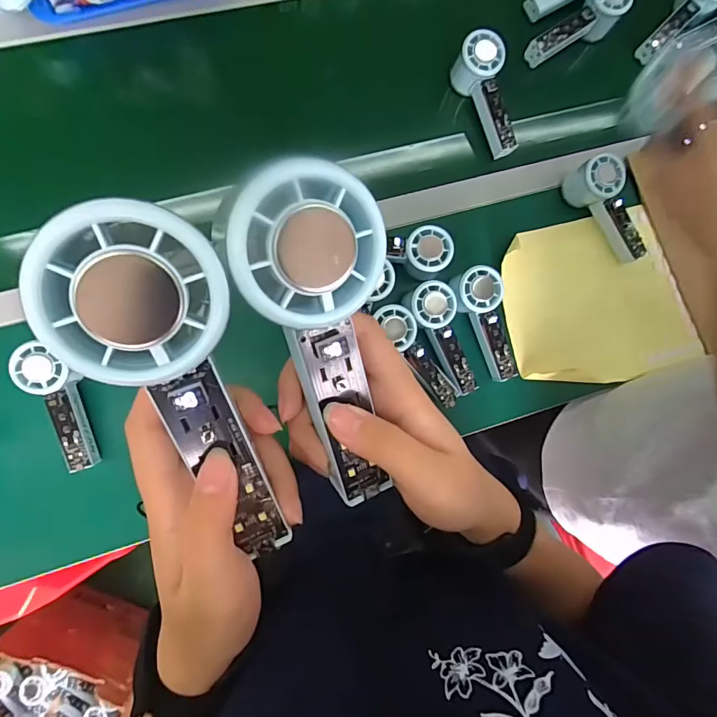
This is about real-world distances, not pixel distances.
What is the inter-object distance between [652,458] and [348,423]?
0.413m

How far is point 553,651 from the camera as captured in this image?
0.722 feet

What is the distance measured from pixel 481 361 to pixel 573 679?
0.431m

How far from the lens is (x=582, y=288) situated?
59.3 cm

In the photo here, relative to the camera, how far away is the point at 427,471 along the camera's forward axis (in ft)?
0.622

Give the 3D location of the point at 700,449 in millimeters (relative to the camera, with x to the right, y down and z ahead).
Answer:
(311, 83, 401)

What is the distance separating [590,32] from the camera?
2.083 ft

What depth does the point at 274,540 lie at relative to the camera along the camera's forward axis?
199mm

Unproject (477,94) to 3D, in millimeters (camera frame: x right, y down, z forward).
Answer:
(160, -356, 594)

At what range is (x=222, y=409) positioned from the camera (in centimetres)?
17.5

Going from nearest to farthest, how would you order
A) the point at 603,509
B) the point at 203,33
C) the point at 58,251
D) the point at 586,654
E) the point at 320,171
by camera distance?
the point at 58,251 → the point at 320,171 → the point at 586,654 → the point at 603,509 → the point at 203,33

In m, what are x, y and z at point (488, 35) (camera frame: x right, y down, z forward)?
(0.166, -0.414, 0.565)

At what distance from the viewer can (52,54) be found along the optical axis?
60.5 cm

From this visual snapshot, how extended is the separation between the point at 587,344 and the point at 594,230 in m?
0.160

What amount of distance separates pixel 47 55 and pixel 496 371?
0.745 meters

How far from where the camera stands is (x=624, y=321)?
62.2cm

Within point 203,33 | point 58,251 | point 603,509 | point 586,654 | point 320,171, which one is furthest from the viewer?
point 203,33

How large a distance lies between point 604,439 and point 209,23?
2.537 feet

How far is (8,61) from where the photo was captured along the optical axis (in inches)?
23.08

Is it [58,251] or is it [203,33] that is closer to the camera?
[58,251]

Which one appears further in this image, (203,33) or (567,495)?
(203,33)

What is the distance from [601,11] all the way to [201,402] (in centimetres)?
76.1

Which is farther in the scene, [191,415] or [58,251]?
[191,415]
